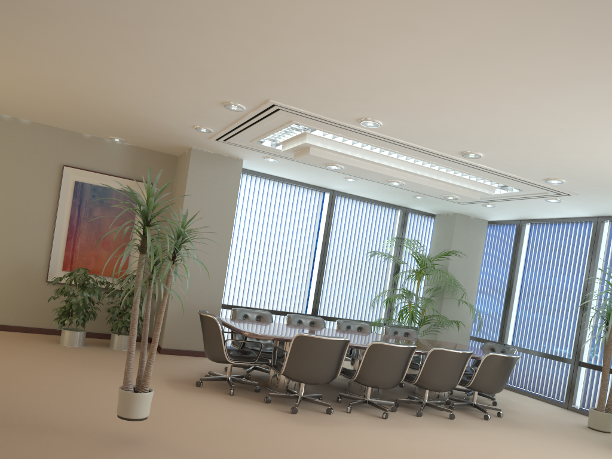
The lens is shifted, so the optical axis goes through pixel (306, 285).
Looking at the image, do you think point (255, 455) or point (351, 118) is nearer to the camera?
point (255, 455)

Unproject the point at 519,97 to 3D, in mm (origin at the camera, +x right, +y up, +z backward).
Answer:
(1640, 1450, -4056)

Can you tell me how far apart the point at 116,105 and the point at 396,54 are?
3.70 m

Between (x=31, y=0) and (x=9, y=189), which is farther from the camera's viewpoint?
(x=9, y=189)

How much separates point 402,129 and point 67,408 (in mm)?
4075

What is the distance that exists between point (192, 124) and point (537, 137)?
385cm

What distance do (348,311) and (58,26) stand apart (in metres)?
6.87

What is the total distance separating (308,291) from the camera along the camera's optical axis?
31.3 ft

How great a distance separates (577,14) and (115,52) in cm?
348

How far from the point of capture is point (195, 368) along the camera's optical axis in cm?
704

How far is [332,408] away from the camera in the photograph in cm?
597

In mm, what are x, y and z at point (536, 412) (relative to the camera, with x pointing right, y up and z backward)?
(3348, -1834, -7638)

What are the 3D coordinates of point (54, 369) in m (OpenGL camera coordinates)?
(-2.79, -0.92, -5.83)

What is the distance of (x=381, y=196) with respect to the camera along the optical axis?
9314 mm

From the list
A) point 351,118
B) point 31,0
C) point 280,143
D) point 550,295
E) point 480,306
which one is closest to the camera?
point 31,0

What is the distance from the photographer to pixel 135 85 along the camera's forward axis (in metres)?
5.21

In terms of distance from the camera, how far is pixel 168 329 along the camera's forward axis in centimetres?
770

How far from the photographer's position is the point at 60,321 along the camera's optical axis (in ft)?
23.3

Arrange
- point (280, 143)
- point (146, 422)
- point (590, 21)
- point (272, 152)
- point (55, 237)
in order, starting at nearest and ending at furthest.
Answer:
point (590, 21) < point (146, 422) < point (280, 143) < point (272, 152) < point (55, 237)

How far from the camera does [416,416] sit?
20.3ft

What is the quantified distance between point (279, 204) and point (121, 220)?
2622mm

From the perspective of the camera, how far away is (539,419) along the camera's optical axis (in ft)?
23.3
